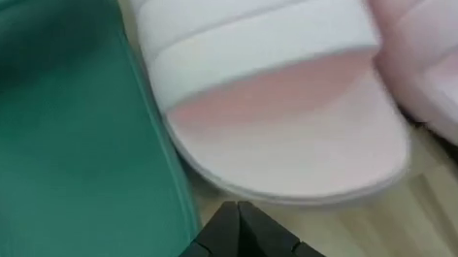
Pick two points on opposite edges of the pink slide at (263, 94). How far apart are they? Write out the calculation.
Real size ≈ 9.4 cm
Opposite edges: (154, 94), (386, 94)
Size in pixels = 386 - 154 = 232 px
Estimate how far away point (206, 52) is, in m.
0.115
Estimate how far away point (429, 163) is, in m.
0.289
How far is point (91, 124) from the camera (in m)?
0.139
